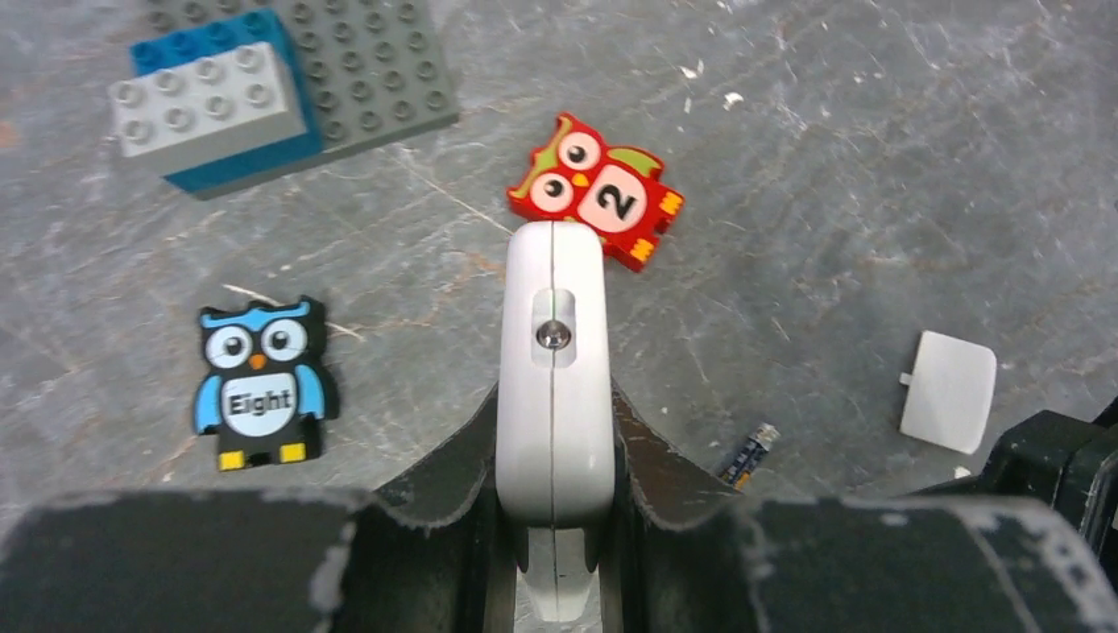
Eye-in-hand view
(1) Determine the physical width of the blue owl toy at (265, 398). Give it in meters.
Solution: 0.053m
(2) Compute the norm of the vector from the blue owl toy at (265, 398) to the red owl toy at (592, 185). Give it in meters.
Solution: 0.165m
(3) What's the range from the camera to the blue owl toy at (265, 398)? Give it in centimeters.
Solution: 23.3cm
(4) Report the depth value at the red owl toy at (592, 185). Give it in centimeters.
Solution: 25.1cm
